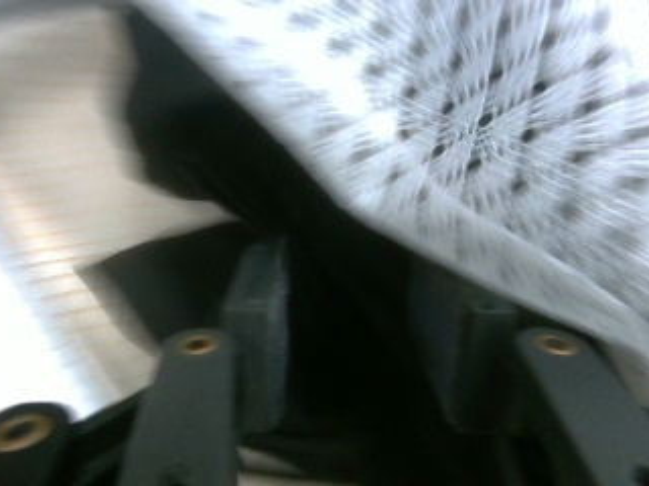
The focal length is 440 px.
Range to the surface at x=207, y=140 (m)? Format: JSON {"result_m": 0.134}
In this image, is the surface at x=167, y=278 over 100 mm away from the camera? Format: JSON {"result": true}
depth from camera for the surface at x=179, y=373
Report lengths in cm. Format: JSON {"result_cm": 6.1}
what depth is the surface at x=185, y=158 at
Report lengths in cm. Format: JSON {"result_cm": 13.8}
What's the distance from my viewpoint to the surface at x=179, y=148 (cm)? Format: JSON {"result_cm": 13.7}
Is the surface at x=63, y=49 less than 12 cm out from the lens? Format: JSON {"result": false}
